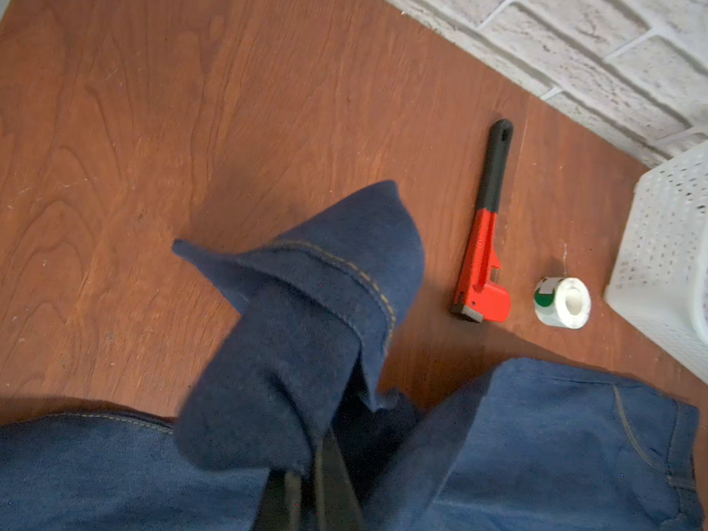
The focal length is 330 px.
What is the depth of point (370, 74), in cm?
36.0
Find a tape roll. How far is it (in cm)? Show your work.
Pixel: (561, 294)
Edges: (534, 303), (591, 303)
Size in pixels = 591 - 534 = 57 px
Actual size ≈ 6.5 cm
Distance = focal length * actual size / size in pixels = 330 * 6.5 / 57 = 37.6 cm
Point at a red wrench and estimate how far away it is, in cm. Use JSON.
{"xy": [482, 299], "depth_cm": 35.1}
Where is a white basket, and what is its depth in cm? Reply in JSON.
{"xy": [699, 284], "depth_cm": 32.9}
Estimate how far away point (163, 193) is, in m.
0.289
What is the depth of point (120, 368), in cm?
26.8
